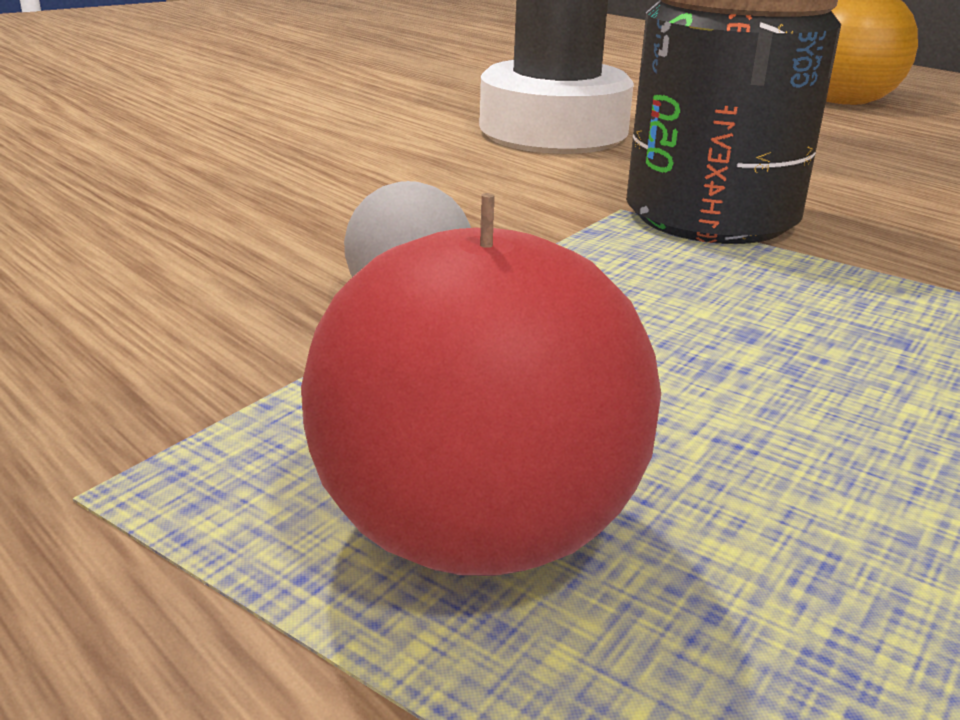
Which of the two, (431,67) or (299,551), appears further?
(431,67)

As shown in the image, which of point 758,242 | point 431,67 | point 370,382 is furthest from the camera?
point 431,67

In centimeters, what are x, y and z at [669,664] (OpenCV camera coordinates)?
(3.7, 5.9, 18.1)

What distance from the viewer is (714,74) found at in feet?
1.145

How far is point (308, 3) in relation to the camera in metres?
0.964

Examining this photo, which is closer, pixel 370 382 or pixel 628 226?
pixel 370 382

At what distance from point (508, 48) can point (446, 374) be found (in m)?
0.659

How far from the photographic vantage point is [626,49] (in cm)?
78.2

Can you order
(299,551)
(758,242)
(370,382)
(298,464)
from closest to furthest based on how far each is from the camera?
(370,382) → (299,551) → (298,464) → (758,242)

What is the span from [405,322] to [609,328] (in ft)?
0.125

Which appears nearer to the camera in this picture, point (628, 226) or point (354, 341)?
point (354, 341)

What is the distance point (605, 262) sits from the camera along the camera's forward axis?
1.187ft

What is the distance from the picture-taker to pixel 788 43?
0.341 meters

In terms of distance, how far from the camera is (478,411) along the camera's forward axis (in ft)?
0.534

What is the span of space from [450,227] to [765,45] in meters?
0.141

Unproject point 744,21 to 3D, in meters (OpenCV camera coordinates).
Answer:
(0.096, -0.123, 0.341)

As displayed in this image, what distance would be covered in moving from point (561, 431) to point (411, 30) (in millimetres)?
739

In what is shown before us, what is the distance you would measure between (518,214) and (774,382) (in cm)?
16.3

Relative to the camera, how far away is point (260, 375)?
0.911 ft

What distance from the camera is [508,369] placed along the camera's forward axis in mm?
164

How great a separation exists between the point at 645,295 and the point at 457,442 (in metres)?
0.187

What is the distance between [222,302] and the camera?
12.67 inches

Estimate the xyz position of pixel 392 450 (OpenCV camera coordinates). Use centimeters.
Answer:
(-1.6, 1.6, 16.7)
